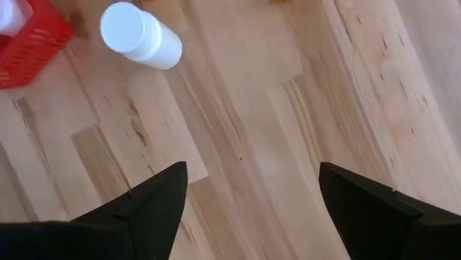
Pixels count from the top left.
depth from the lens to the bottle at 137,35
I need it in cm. 16.7 cm.
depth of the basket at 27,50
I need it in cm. 21.7 cm.
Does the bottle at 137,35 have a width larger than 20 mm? Yes.
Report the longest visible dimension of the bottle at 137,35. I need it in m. 0.074 m.
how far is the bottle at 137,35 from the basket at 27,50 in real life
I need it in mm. 134 mm.
